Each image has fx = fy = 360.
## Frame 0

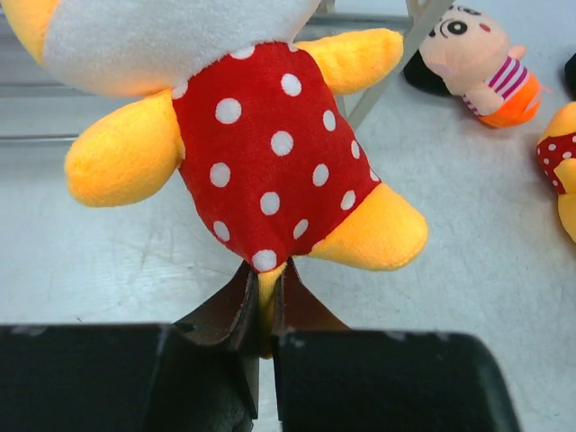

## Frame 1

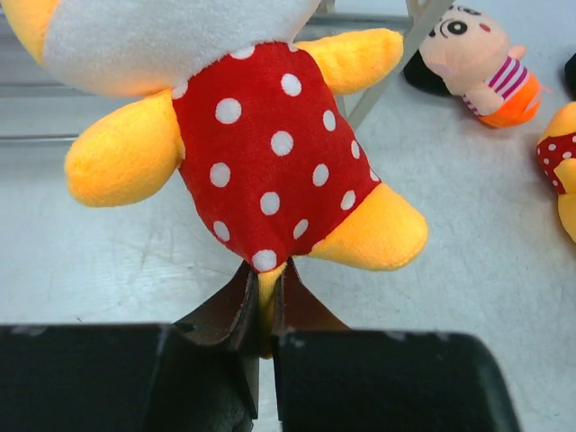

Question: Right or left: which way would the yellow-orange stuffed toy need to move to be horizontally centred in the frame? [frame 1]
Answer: left

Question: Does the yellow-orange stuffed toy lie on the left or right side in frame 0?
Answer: right

